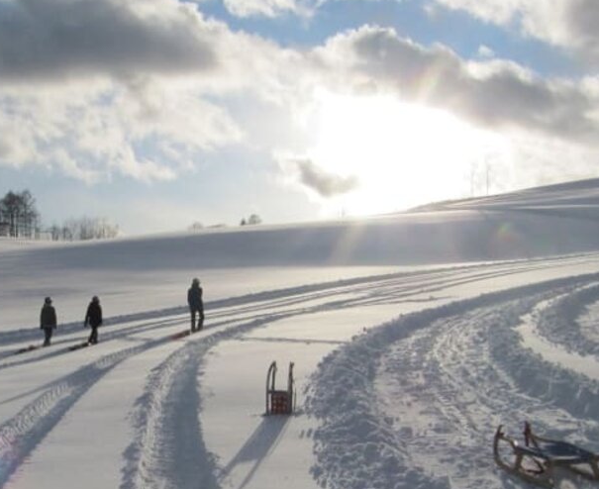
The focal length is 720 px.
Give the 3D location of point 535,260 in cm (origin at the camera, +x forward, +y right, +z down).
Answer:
(4265, 1281, 107)

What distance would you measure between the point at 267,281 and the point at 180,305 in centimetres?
939

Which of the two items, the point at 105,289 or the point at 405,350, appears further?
the point at 105,289

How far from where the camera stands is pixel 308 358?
15.2 m

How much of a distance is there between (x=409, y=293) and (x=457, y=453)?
2055cm

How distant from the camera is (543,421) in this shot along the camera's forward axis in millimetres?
9950

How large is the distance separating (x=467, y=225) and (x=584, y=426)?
54.2 meters

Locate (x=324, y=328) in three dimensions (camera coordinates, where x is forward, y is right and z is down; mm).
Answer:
(20241, 654, 2347)

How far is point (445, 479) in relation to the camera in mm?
7538

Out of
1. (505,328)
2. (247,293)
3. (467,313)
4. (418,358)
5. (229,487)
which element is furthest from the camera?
(247,293)

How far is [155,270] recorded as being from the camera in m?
46.2

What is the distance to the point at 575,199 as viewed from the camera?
8607 centimetres

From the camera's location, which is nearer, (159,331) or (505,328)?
(505,328)

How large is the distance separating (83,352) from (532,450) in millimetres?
12625

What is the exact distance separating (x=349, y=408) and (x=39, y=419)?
4665 millimetres

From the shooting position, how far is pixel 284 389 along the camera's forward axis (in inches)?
474

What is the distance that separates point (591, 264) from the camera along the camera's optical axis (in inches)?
1409

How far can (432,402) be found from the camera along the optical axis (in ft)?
36.9

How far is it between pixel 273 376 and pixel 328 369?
203cm

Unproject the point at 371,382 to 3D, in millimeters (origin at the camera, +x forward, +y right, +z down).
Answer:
(12679, 1228, 2410)

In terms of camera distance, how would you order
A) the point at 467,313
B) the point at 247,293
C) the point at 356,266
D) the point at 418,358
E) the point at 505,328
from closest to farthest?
the point at 418,358 < the point at 505,328 < the point at 467,313 < the point at 247,293 < the point at 356,266

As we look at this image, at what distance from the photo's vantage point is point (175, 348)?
57.3ft
